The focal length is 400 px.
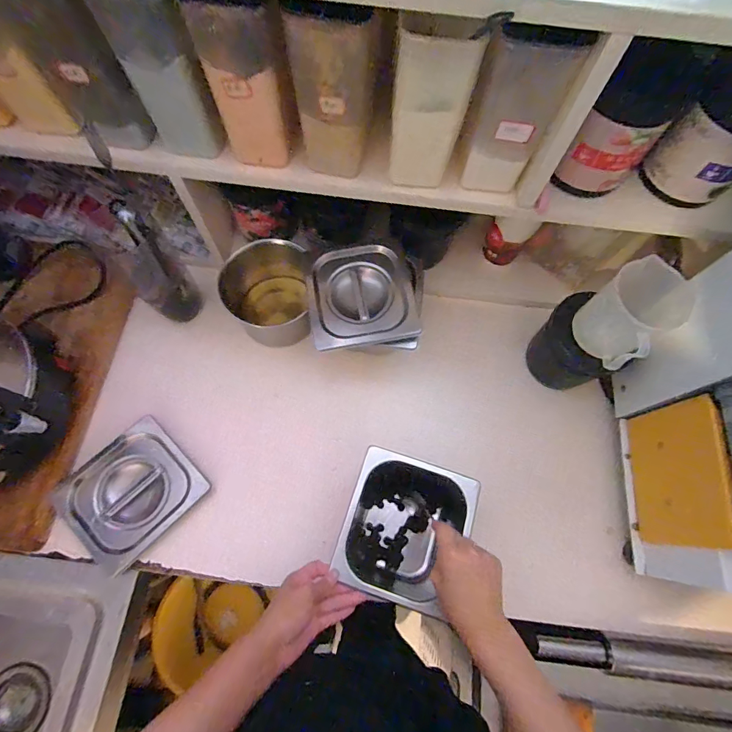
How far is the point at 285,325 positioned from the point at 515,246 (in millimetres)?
412

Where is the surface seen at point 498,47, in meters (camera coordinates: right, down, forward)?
(0.122, -0.293, 0.369)

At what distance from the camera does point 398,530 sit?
59.9 cm

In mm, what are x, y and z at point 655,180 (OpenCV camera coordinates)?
(365, -234, 506)

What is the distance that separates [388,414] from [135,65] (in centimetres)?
57.3

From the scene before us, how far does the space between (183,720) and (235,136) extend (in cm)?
59.4

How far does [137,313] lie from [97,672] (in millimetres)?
518

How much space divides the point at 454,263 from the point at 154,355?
1.753 ft

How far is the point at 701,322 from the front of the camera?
1.614 feet

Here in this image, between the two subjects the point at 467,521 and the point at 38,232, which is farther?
the point at 38,232

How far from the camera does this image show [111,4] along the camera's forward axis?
368 millimetres

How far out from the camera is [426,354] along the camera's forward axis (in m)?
0.716

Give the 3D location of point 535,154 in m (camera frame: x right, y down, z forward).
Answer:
(0.197, -0.245, 0.466)

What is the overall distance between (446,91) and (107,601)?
75.2 centimetres

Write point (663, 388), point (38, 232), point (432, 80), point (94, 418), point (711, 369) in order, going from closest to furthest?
point (432, 80), point (711, 369), point (663, 388), point (94, 418), point (38, 232)

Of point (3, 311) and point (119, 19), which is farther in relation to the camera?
point (3, 311)

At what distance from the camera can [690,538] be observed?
0.490 meters

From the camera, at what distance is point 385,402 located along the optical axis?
709mm

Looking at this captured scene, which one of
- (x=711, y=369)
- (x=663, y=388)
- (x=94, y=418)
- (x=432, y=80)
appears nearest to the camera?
(x=432, y=80)

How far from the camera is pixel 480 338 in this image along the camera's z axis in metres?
0.713

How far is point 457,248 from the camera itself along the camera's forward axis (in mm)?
701

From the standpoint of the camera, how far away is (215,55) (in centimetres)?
39.8

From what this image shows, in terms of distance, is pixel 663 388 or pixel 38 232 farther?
pixel 38 232
